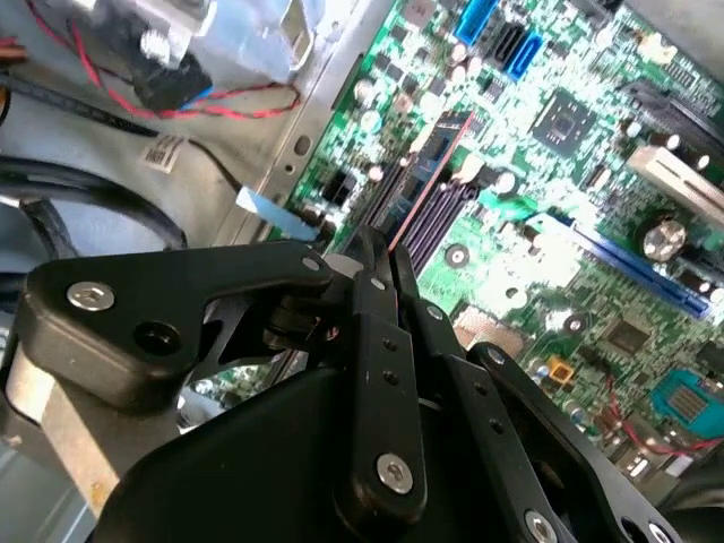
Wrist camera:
Of the point at (x=407, y=468) and the point at (x=361, y=97), nearest the camera position is the point at (x=407, y=468).
In camera coordinates, the point at (x=422, y=206) has a depth of 19.4 centimetres.
Out of the point at (x=319, y=341) and the point at (x=717, y=157), closest to the camera is the point at (x=319, y=341).
The camera is separated from the point at (x=514, y=338) by 22.5 centimetres.
The point at (x=49, y=110) appears at a camera distance of 18.3 centimetres.
The distance of the point at (x=49, y=110) from the point at (x=361, y=97) is about 12.9 centimetres.
